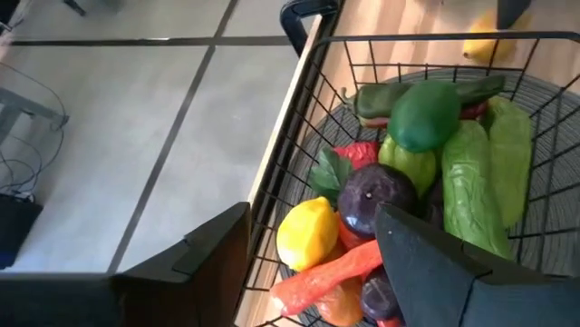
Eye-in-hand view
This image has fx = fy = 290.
pixel (20, 111) distance from viewpoint (m) = 2.41
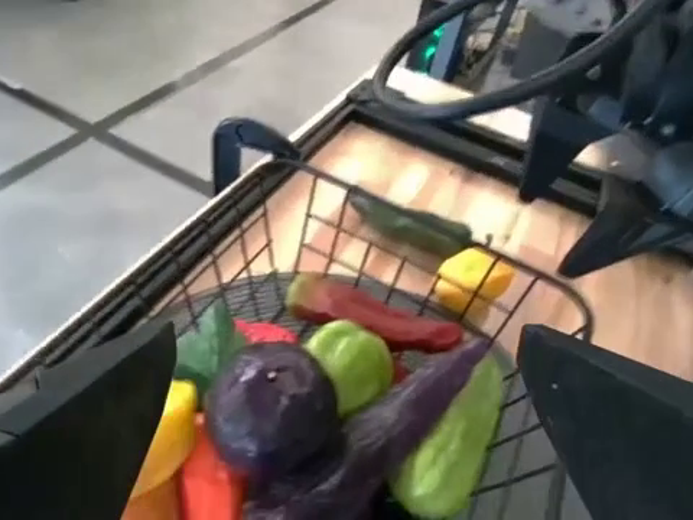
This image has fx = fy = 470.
pixel (539, 253) distance from viewpoint (m) = 0.48
